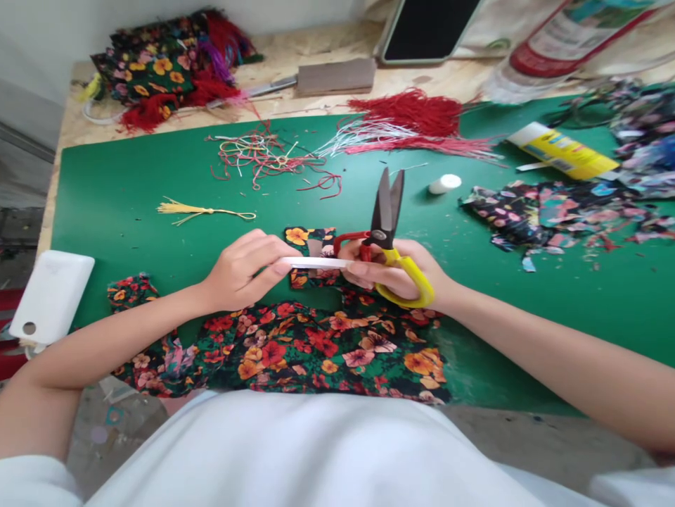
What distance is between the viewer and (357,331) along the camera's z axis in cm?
26.7

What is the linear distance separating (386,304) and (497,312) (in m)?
0.077

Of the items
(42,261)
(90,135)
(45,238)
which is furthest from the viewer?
(90,135)

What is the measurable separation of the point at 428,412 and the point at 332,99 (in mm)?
475

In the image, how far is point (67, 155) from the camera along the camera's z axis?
0.689 feet

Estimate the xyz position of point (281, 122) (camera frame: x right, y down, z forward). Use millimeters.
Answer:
(-70, -227, 288)

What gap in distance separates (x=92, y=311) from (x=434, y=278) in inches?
15.12

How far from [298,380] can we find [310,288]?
5.06 inches

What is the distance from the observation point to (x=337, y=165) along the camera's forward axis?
0.297 m

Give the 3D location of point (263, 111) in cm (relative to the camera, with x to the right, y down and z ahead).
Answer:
(-9.6, -25.8, 29.3)

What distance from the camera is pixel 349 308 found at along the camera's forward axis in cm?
26.5

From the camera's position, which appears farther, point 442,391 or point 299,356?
point 442,391

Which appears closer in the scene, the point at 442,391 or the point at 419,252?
the point at 419,252

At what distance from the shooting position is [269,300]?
0.250m

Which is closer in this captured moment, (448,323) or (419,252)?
(419,252)

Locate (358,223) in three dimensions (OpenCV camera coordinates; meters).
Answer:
(0.020, -0.047, 0.293)

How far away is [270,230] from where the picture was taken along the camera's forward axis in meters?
0.266

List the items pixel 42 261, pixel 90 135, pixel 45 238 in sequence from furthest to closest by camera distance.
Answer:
1. pixel 90 135
2. pixel 45 238
3. pixel 42 261

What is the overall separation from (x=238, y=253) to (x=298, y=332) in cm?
13.6

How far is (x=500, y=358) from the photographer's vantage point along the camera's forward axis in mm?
298

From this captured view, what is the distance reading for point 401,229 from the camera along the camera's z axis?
0.989ft

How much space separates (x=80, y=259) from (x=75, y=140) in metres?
0.261

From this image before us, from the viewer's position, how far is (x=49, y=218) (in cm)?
19.5
